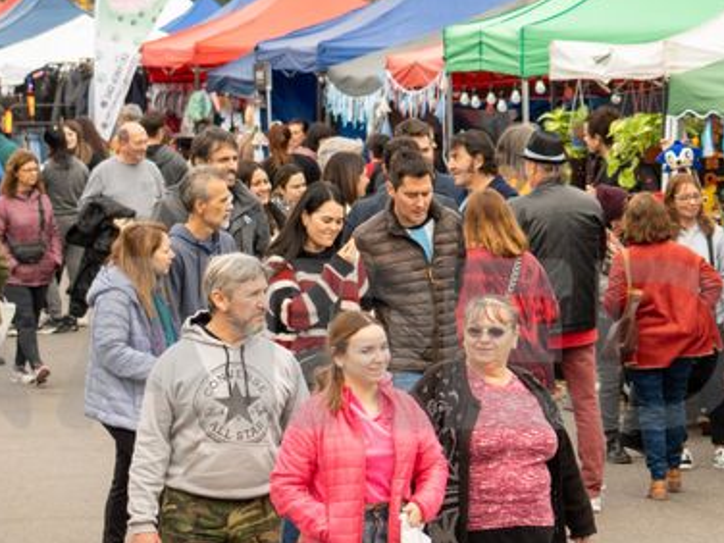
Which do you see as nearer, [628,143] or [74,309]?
[628,143]

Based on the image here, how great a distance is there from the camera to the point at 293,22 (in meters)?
29.4

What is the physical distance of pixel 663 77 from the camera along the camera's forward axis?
1791 centimetres

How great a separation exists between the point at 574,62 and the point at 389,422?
11293mm

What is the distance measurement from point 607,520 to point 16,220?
24.0ft

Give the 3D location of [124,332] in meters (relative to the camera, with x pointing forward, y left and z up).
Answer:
(10.67, 1.03, -0.27)

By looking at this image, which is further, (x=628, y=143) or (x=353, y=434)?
(x=628, y=143)

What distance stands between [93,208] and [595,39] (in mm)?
4633

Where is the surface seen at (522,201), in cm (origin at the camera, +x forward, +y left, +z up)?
(1272, -84, 37)

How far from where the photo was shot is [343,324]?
758cm

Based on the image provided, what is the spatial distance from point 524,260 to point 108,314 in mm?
1979

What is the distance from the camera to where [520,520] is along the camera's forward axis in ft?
25.3

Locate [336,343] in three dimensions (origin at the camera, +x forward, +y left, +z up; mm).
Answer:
(7586, 80, -225)

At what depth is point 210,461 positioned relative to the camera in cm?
793

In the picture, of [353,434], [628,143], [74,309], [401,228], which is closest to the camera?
[353,434]

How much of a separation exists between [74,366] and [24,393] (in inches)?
57.8

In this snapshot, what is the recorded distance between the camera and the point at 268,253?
39.6ft

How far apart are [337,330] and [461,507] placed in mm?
695

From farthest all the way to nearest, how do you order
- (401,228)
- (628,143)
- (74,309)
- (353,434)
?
(74,309) > (628,143) > (401,228) > (353,434)

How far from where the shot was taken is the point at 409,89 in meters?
22.9

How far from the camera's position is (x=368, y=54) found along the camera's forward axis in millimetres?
24438

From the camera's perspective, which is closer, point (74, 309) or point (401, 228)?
point (401, 228)

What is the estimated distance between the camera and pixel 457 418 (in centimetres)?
773
